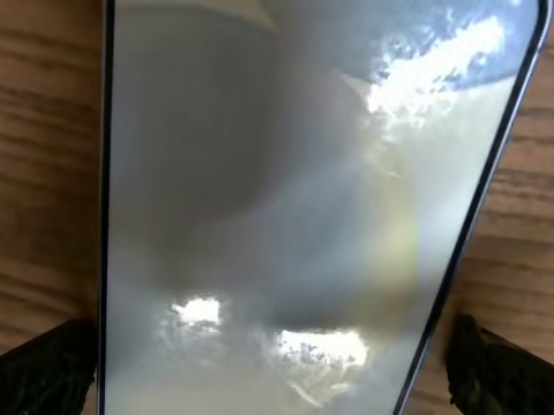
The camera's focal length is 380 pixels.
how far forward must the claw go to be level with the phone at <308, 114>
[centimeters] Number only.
0.5

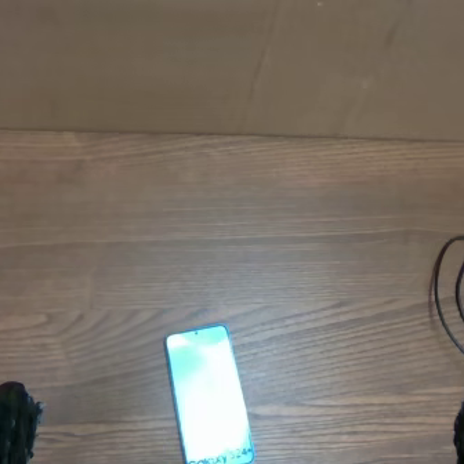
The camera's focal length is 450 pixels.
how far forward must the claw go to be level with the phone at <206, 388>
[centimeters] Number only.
32.0

